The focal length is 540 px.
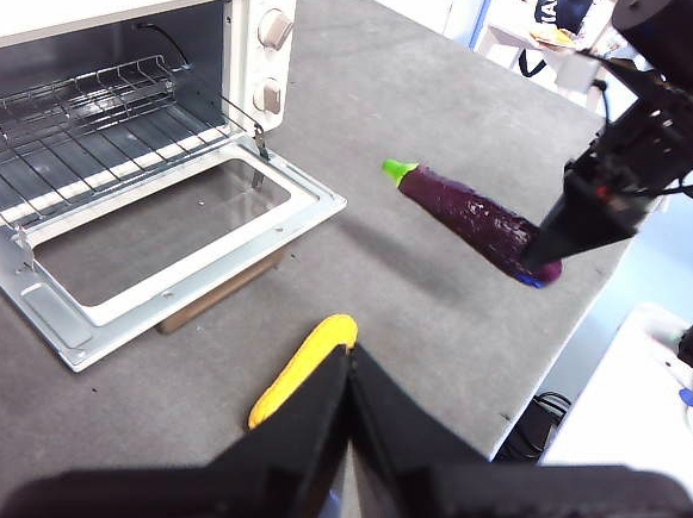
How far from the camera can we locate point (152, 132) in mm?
605

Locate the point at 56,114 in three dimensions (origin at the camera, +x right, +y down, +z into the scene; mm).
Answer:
(-313, -156, 587)

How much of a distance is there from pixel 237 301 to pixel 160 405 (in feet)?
0.37

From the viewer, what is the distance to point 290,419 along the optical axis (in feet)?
0.30

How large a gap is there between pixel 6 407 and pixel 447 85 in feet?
2.40

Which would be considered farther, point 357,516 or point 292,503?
point 357,516

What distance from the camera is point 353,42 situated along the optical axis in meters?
0.91

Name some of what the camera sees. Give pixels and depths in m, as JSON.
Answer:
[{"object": "eggplant", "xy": [472, 218], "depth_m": 0.436}]

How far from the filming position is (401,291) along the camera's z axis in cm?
53.7

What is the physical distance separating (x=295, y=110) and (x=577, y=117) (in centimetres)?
45.9

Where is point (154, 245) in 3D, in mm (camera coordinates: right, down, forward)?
(-183, -13, 519)

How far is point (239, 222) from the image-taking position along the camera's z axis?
560mm

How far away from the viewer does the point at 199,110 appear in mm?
624

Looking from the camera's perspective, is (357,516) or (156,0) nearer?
(357,516)

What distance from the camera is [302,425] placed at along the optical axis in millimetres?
90

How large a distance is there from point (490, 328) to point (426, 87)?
1.525ft

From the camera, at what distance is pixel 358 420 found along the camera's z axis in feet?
0.34

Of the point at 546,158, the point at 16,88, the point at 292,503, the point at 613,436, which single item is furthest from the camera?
the point at 546,158
